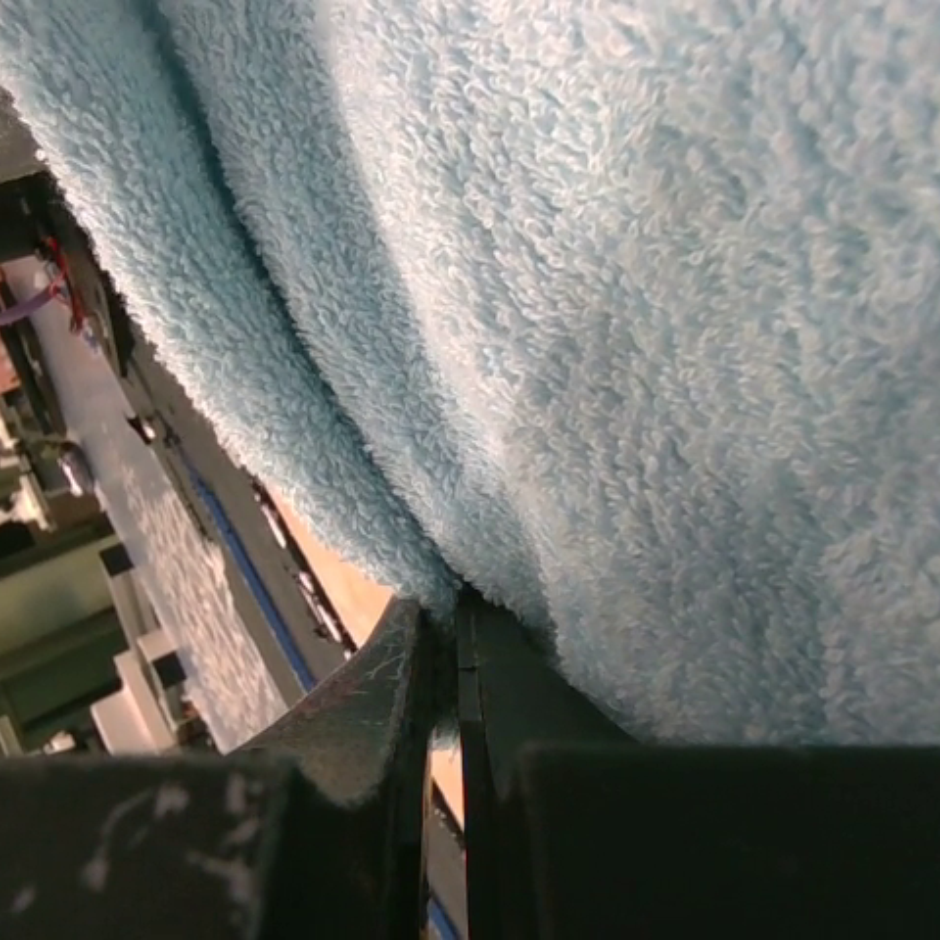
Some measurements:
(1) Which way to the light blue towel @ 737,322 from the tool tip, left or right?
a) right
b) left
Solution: a
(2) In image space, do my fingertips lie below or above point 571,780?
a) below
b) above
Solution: b
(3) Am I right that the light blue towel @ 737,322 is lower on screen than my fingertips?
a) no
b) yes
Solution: a
